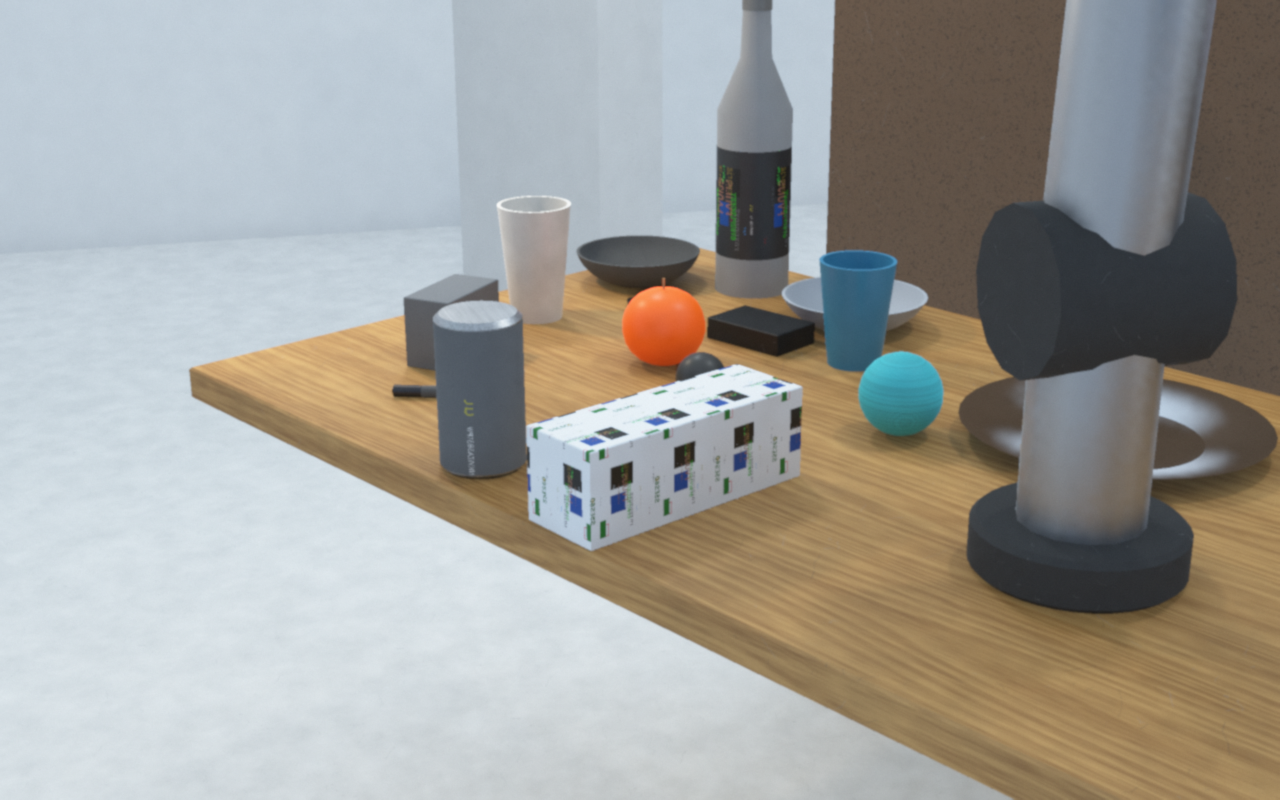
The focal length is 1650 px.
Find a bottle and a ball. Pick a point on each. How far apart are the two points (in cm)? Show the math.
Bottle: at (753, 168), depth ≈ 163.6 cm
Ball: at (900, 393), depth ≈ 127.6 cm
Offset across the image ≈ 24.1 cm
Depth offset = 163.6 - 127.6 = 36.0 cm
Distance = √(offset across the image² + depth offset²) = √(24.1² + 36.0²) = 43.3 cm
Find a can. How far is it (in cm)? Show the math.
Location: (480, 389)
Opposite edges: (477, 301), (483, 479)
Span in the image = √((483 - 477)² + (479 - 301)²) = 178 px
True span ≈ 13.2 cm
Distance from the camera = focal length × true span / span in the image = 1650 × 13.2 / 178 = 122.4 cm
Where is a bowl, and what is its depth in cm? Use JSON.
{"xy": [638, 255], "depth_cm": 178.8}
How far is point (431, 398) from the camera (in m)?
1.403
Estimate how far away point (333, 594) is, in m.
2.503
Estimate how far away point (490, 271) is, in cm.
355.3
